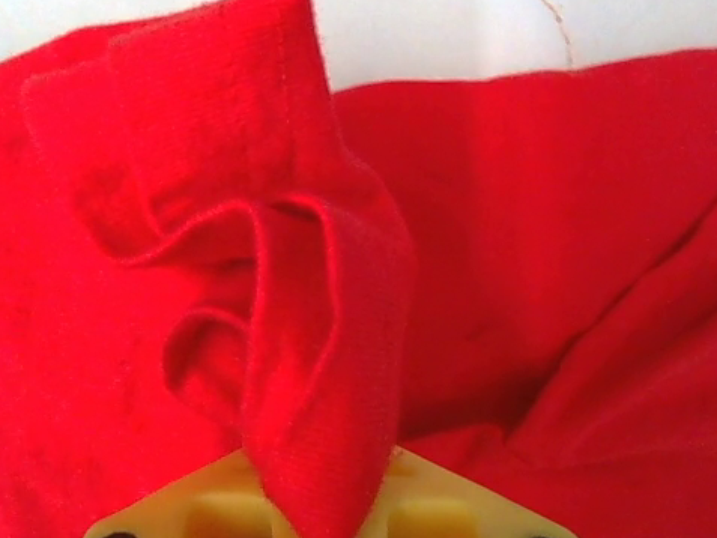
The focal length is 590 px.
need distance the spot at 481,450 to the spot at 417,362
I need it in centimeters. 3.2 cm
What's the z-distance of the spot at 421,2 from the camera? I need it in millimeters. 177 mm
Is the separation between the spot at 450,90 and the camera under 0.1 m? nope
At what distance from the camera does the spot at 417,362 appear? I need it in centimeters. 17.7 cm
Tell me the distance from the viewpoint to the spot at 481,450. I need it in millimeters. 178 mm
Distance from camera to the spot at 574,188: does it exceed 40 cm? nope
